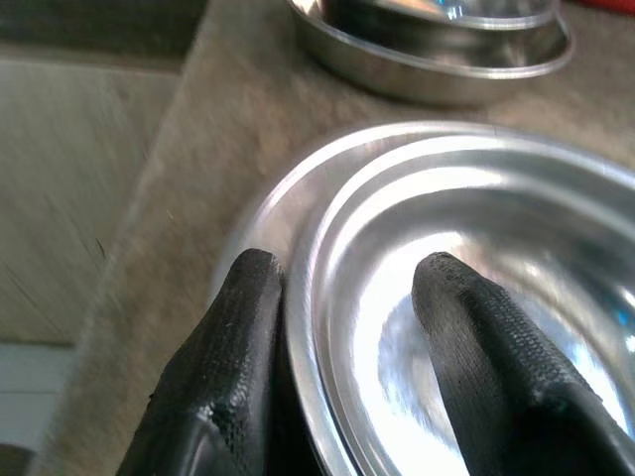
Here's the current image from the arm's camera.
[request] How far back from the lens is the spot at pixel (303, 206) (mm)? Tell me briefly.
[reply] About 136 millimetres.
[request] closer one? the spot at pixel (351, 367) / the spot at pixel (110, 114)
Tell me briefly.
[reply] The spot at pixel (351, 367), it seems.
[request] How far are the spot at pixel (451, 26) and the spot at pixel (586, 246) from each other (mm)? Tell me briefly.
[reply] Looks like 121 millimetres.
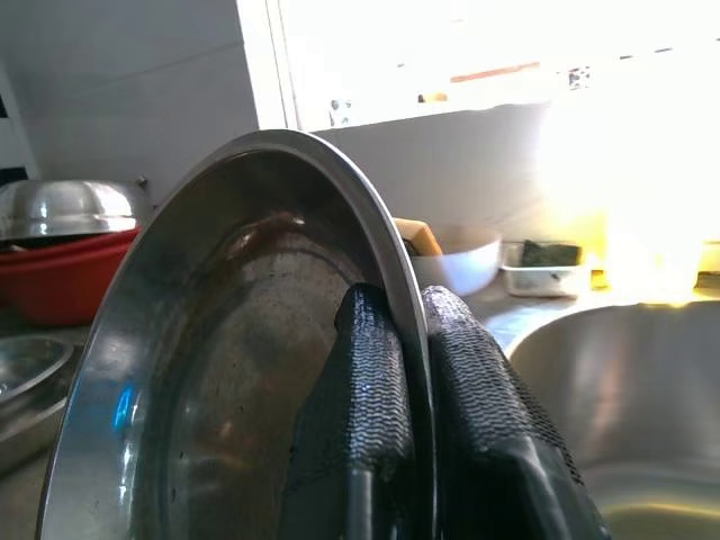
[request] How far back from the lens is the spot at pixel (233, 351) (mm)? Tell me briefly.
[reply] About 183 millimetres.
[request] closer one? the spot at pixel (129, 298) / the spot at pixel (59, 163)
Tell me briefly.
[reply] The spot at pixel (129, 298), it seems.
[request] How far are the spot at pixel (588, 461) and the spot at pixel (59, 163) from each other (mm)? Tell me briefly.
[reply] Looks like 1040 millimetres.
